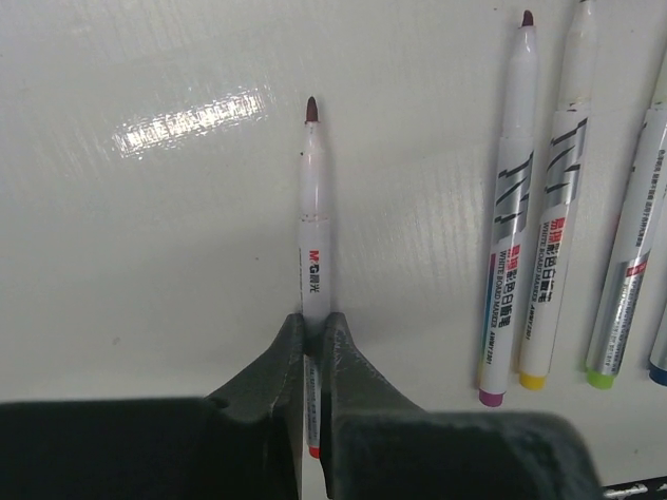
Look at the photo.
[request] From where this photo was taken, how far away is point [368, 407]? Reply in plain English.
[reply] About 7.2cm from the camera.
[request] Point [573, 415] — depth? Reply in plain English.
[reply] 16.5cm from the camera.
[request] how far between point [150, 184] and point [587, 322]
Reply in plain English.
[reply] It comes to 16.0cm.
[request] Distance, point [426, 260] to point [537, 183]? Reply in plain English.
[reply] Straight line: 4.3cm.
